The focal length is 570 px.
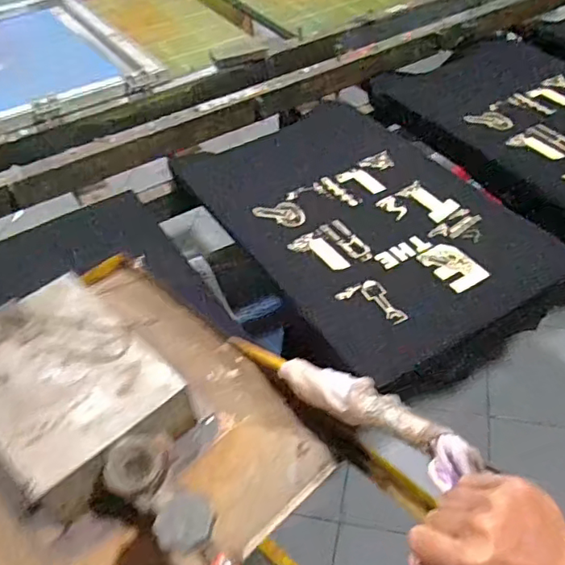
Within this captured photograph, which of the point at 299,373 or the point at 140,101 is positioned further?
the point at 140,101

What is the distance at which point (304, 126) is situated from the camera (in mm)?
1167

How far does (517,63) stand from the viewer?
1.218 metres

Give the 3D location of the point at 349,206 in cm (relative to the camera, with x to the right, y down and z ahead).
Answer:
(11.4, -12.7, 96.5)

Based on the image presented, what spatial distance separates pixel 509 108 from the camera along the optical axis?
1.117 meters

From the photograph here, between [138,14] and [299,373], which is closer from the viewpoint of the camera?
[299,373]

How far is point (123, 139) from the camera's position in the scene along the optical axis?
43.85 inches

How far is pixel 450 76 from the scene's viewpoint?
1.261 m

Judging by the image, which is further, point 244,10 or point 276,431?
point 244,10

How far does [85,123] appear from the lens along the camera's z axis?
1173 mm

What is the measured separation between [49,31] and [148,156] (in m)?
0.676

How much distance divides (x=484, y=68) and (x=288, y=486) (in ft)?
3.414

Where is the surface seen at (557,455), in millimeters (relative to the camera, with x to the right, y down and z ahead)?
(958, 603, 1882)

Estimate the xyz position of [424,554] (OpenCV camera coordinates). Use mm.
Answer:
(95, 182, 361)

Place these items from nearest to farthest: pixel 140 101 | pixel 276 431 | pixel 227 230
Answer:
pixel 276 431, pixel 227 230, pixel 140 101

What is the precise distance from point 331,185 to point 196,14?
2.575 feet

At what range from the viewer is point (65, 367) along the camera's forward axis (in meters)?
0.522

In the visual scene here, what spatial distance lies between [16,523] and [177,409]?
0.568ft

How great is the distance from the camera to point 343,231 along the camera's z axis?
92.0 cm

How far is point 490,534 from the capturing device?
1.106 feet

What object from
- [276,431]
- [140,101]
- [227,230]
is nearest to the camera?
[276,431]

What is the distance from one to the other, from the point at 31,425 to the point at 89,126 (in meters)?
0.837

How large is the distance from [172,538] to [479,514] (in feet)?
0.683
